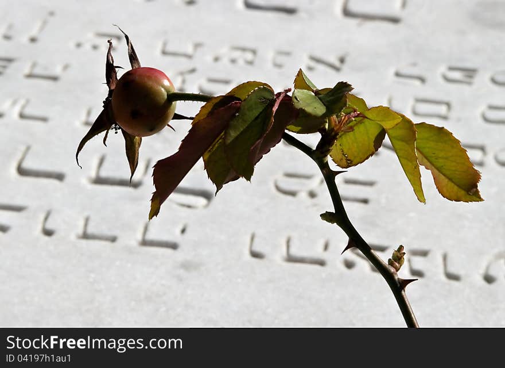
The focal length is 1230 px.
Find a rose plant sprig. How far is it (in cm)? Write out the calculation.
Position in the image: (271, 123)
Edge pixels: (104, 100), (477, 187)
Size in the image = sqrt((477 - 104)^2 + (187 - 100)^2) = 383 px
Physical size ≈ 9.9 cm
Distance = focal length * physical size / size in the image = 1230 * 9.9 / 383 = 31.8 cm
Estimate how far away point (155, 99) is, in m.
0.309
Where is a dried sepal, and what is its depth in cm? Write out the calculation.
Position in the image: (97, 127)
Edge pixels: (75, 160), (111, 107)
Size in the image = sqrt((111 - 75)^2 + (160 - 107)^2) = 64 px
Physical size ≈ 1.6 cm
Distance = focal length * physical size / size in the image = 1230 * 1.6 / 64 = 30.8 cm
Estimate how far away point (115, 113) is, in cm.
31.0
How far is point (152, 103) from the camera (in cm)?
30.9
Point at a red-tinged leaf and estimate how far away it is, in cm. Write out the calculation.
Position in the image: (188, 153)
Edge pixels: (149, 218), (234, 102)
Size in the image = sqrt((234 - 149)^2 + (218 - 102)^2) = 144 px
Physical size ≈ 3.6 cm
Distance = focal length * physical size / size in the image = 1230 * 3.6 / 144 = 30.8 cm
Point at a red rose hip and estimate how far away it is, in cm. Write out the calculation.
Position in the image: (143, 101)
Edge pixels: (138, 136), (148, 67)
Size in the image = sqrt((148 - 138)^2 + (136 - 67)^2) = 70 px
Physical size ≈ 1.8 cm
Distance = focal length * physical size / size in the image = 1230 * 1.8 / 70 = 31.6 cm
